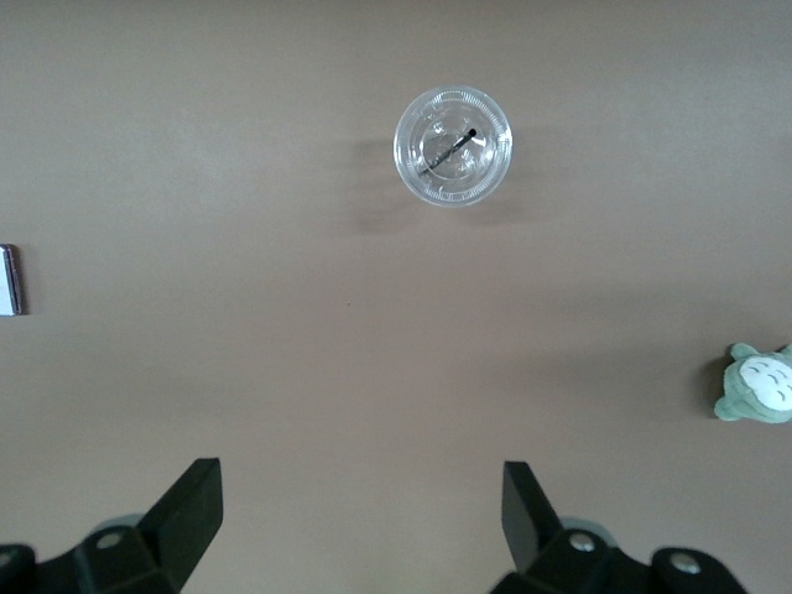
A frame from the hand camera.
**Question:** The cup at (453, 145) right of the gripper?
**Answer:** Yes

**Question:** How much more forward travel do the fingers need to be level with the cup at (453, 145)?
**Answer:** Approximately 257 millimetres

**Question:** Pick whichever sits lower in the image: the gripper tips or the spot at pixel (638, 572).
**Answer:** The spot at pixel (638, 572)

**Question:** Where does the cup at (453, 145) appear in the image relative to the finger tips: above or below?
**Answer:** Above

